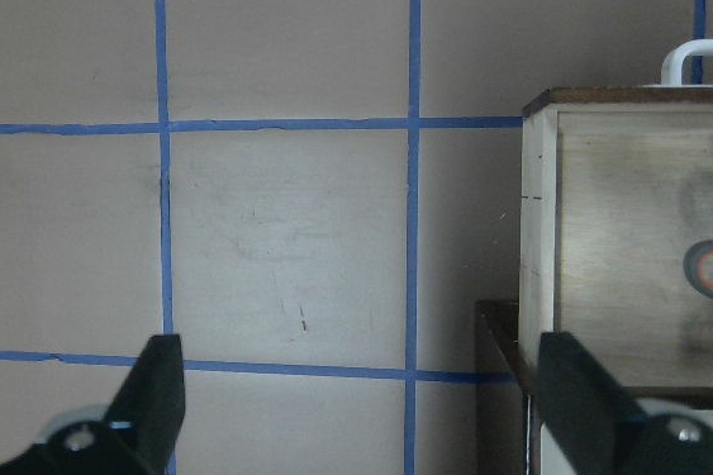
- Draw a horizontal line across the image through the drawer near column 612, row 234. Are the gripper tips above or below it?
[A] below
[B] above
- A
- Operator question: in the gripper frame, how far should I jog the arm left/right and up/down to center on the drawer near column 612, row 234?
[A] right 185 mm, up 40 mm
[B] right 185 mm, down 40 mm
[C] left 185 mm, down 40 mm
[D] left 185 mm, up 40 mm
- B
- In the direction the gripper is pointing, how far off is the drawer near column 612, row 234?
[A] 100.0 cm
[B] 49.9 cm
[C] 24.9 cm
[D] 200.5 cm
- C
